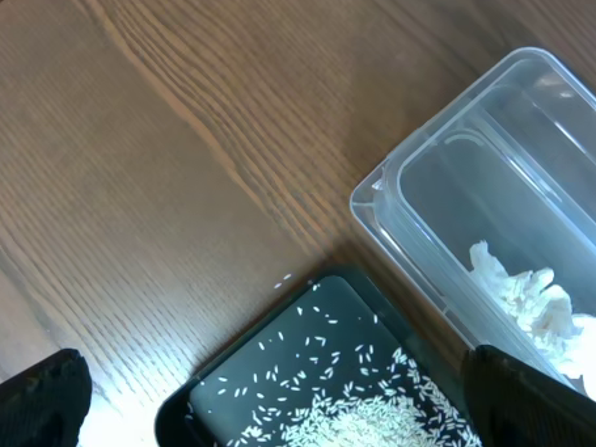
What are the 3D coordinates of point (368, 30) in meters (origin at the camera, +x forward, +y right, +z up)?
(0.376, 0.062, 0.170)

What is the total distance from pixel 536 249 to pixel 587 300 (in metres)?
0.057

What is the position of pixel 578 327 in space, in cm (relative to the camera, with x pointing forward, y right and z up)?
(31.1, 19.8, -7.3)

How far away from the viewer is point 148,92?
0.360 metres

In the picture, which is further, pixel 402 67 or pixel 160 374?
pixel 402 67

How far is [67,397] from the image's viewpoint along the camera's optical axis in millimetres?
84

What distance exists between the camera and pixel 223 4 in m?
0.372

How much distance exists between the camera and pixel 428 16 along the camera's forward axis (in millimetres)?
380

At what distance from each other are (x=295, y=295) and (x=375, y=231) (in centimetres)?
8.4

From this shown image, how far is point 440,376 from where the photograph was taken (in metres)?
0.343

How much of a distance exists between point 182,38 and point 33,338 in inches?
11.14

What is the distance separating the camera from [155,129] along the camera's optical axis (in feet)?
1.171

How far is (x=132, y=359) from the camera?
13.16 inches

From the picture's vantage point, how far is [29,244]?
13.40 inches

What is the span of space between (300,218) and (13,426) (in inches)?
11.58

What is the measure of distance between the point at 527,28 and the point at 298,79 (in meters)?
0.208

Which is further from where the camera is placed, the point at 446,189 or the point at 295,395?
the point at 446,189

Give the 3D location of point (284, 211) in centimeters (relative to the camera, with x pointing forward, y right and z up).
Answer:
(35.4, -1.1, 1.0)

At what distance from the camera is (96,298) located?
33.9 centimetres

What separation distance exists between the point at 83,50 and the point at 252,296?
262mm

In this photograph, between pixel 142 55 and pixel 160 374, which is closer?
pixel 160 374
